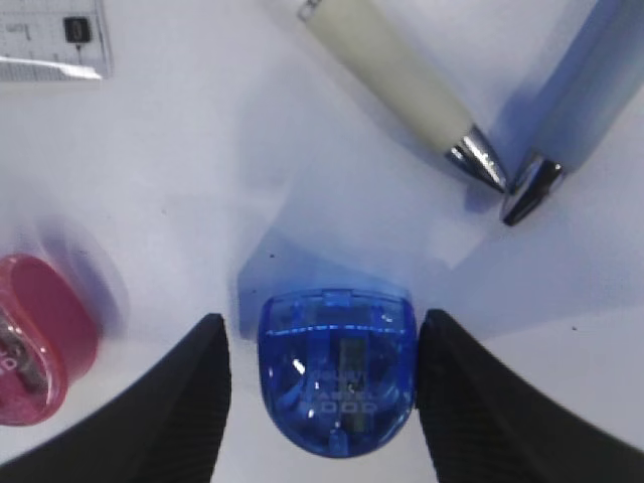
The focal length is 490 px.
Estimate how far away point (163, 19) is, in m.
0.104
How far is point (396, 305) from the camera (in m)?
0.114
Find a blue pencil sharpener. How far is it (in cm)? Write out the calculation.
Location: (336, 349)
Opposite edges: (337, 290), (337, 457)
Apparent span = 457 - 290 = 167 px
Actual span ≈ 3.7 cm
Distance from the camera = focal length · actual span / apparent span = 490 · 3.7 / 167 = 10.9 cm
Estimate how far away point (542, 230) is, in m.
0.116
